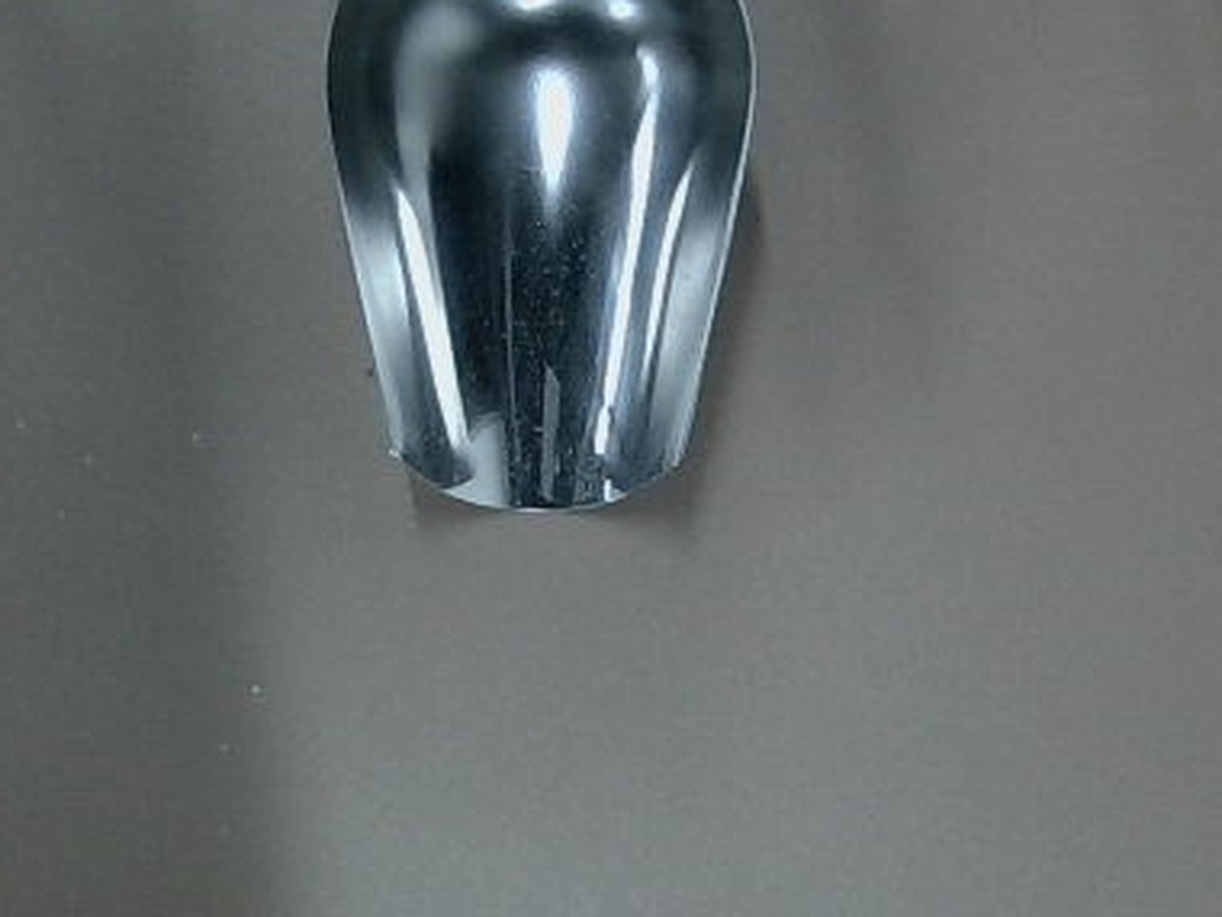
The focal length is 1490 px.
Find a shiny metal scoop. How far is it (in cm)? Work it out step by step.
Position in the image: (538, 46)
Opposite edges: (332, 107), (750, 107)
Apparent size = 750 - 332 = 418 px
Real size ~ 9.3 cm
Distance from the camera = focal length * real size / apparent size = 1490 * 9.3 / 418 = 33.2 cm
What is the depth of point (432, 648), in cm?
36.8
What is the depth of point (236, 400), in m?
0.368
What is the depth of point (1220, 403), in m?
0.372
